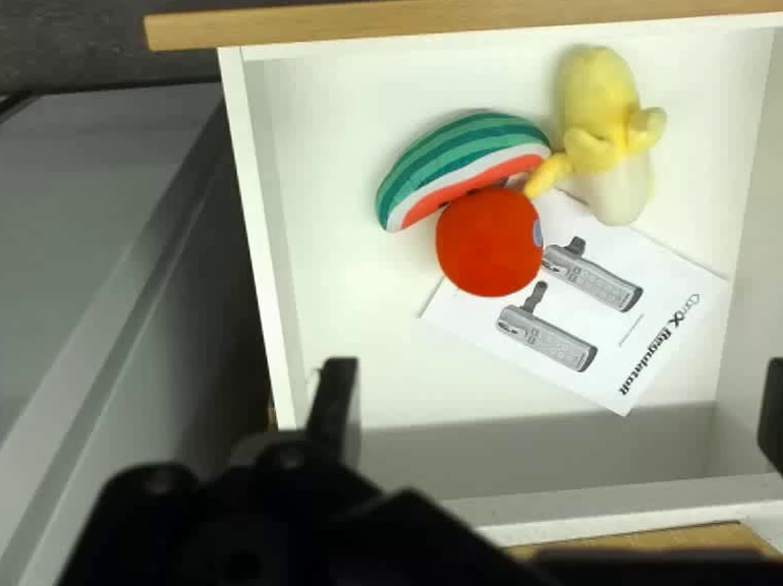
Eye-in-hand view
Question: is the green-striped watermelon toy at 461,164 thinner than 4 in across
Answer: Yes.

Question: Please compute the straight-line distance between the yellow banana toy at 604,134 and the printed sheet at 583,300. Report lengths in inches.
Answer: 6.4 in.

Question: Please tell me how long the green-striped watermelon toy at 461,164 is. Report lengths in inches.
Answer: 4.9 in.

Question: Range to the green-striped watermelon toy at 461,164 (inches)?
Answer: 20.1 in.

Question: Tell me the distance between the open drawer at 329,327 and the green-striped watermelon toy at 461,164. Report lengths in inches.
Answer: 7.6 in.

